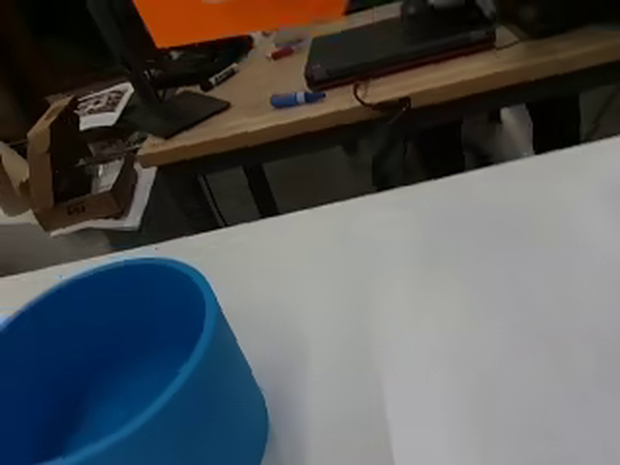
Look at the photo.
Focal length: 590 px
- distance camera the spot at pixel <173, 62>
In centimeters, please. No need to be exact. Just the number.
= 148
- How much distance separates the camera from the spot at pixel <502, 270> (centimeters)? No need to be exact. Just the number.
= 45
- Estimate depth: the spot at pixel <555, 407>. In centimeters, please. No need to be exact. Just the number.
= 35
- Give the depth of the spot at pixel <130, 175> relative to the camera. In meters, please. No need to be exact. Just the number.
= 1.52
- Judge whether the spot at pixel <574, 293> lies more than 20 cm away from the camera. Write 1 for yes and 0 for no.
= 1
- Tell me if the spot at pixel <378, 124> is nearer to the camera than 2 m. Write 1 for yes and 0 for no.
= 1
